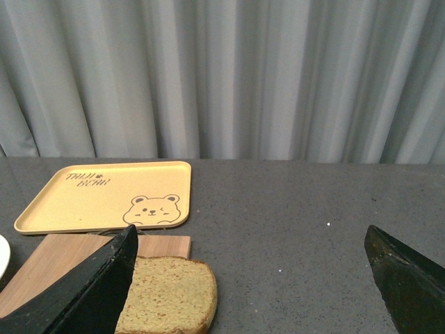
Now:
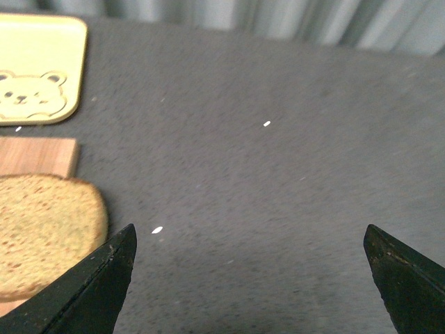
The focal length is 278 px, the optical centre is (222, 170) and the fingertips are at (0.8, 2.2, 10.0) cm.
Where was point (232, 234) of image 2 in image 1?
[313, 309]
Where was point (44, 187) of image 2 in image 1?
[176, 265]
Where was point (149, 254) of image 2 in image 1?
[247, 321]
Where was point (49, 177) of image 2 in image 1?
[178, 258]
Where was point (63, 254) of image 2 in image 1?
[192, 309]
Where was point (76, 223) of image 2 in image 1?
[199, 289]
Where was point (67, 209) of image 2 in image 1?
[192, 279]
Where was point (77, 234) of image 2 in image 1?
[200, 296]
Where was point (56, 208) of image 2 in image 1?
[185, 278]
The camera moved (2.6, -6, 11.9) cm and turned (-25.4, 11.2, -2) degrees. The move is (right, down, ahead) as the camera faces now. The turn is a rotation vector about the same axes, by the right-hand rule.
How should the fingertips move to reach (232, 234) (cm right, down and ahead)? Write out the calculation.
In image 1: (313, 309)
Lens distortion: small
Without the rotation = (313, 309) rotated by (25.4, -11.2, 2) degrees = (247, 175)
Disparity in y = 175 - 234 = -59 px
Pixels from centre = 175 - 170 = 5 px
Depth = (focal length · move down - pixels from centre · move ahead) / disparity = (278 · (-6) - 5 · 11.9) / (-59) = (-1668 - 59.5) / (-59) = -1727.5 / (-59) = 29.3 cm
Right of the camera = (x - centre x) · depth / focal length = (232 - 222) · 29.3 / 278 = 1.1 cm
Down from the camera = (y - centre y) · depth / focal length = (234 - 170) · 29.3 / 278 = 6.7 cm
From the fingertips = (right, down, depth) - fingertips = (1.1, 6.7, 29.3) - (0.8, 2.2, 10.0) = (0.3, 4.5, 19.3) cm
Is that point where the fingertips would close? no
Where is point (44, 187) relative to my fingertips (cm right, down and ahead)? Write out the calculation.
In image 1: (176, 265)
Lens distortion: small
Without the rotation = (176, 265) rotated by (25.4, -11.2, 2) degrees = (119, 137)
Disparity in x = 119 - 44 = 75 px
Pixels from centre = 119 - 222 = -103 px
Depth = (focal length · move right - pixels from centre · move ahead) / disparity = (278 · 2.6 - (-103) · 11.9) / 75 = (722.8 - (-1225.7)) / 75 = 1948.5 / 75 = 26.0 cm
Right of the camera ≈ -16.9 cm
Down from the camera ≈ 1.6 cm
From the fingertips = (right, down, depth) - fingertips = (-16.9, 1.6, 26.0) - (0.8, 2.2, 10.0) = (-17.7, -0.6, 16.0) cm
Is that point where the fingertips would close? no
